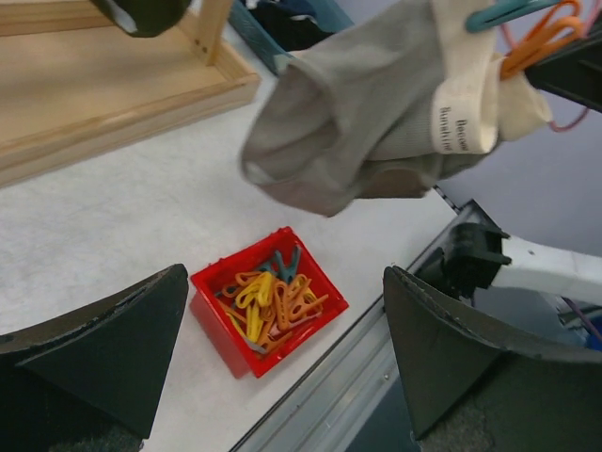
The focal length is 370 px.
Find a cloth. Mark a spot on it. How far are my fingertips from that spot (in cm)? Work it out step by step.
Where the fingertips would meet: at (286, 272), depth ≈ 14.9 cm
Cloth: at (393, 105), depth ≈ 27.9 cm
Forward = object depth - fingertip depth = 27.9 - 14.9 = 13.0 cm
Right of the fingertips ≈ 7.7 cm
Down from the fingertips ≈ -11.1 cm
Straight-line distance = √(forward² + right² + down²) = √(13.0² + 7.7² + (-11.1)²) = 18.7 cm
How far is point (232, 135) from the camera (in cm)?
60.1
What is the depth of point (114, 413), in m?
0.09
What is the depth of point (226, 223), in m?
0.51
